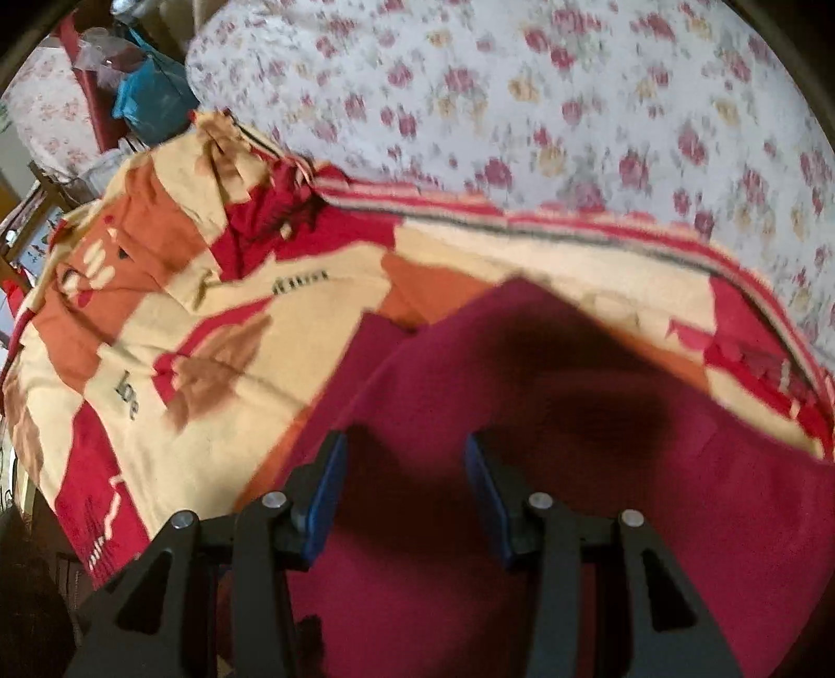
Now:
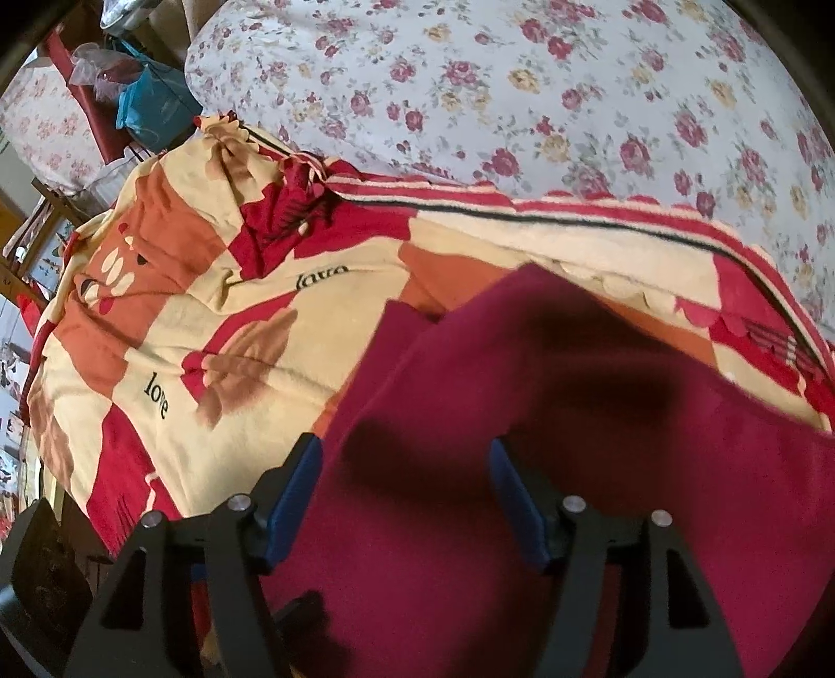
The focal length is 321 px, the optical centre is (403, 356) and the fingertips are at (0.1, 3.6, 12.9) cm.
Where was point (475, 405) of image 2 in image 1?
[452, 423]
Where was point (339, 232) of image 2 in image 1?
[322, 238]
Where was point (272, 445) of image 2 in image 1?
[236, 457]
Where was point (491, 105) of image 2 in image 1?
[488, 114]
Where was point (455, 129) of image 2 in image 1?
[449, 136]
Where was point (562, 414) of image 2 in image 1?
[546, 434]
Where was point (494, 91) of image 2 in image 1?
[493, 100]
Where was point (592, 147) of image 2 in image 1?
[590, 161]
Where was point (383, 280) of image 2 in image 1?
[363, 289]
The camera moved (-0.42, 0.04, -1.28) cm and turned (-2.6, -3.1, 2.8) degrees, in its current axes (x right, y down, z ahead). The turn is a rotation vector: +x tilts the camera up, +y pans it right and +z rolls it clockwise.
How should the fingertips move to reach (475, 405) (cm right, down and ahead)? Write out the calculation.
Match in image 1: (452, 423)
Lens distortion: small
With the camera's turn undone = (452, 423) rotated by (2.6, 3.1, -2.8) degrees = (472, 406)
Shift in x = 472 − 475 = -3 px, too small to triangulate
Depth ≈ 13.4 cm
Right of the camera = (x − centre x) × depth ÷ focal length = (475 − 403) × 13.4 ÷ 321 = 3.0 cm
Down from the camera = (y − centre y) × depth ÷ focal length = (405 − 356) × 13.4 ÷ 321 = 2.0 cm
Offset = (right, down, depth) − fingertips = (3.0, 2.0, 13.4) − (0.1, 3.6, 12.9) = (2.9, -1.6, 0.5) cm
Would closing now pinch that exact spot? maybe
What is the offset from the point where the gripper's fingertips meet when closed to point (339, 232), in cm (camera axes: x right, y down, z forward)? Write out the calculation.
Match in image 1: (322, 238)
Lens distortion: small
With the camera's turn undone = (322, 238) rotated by (2.6, 3.1, -2.8) degrees = (333, 227)
Shift in x = 333 − 339 = -6 px, too small to triangulate
Depth ≈ 29.6 cm
Right of the camera ≈ -6.3 cm
Down from the camera ≈ -12.2 cm
Offset = (right, down, depth) − fingertips = (-6.3, -12.2, 29.6) − (0.1, 3.6, 12.9) = (-6.4, -15.8, 16.7) cm
Would closing now pinch that exact spot? no
